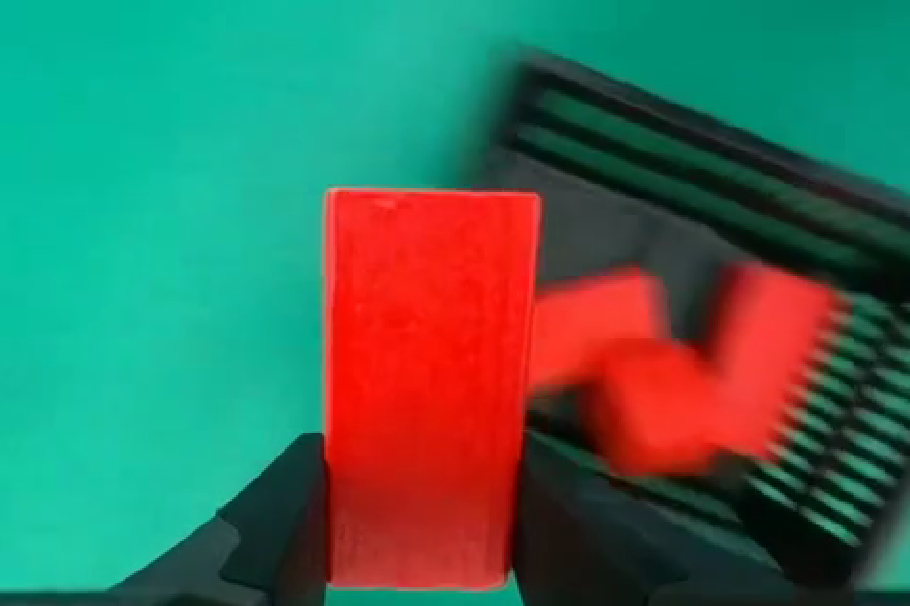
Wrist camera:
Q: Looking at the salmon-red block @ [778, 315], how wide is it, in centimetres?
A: Just about 3.3 cm.
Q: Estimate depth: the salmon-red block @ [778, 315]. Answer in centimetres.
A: 20.5 cm from the camera.
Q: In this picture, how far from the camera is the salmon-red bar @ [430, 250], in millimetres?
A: It's 85 mm away.
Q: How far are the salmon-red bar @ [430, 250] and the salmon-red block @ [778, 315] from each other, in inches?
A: They're about 6.9 in apart.
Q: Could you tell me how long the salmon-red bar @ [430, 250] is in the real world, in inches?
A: It comes to about 2.3 in.
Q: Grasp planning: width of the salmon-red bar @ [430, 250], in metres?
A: That'd be about 0.029 m.
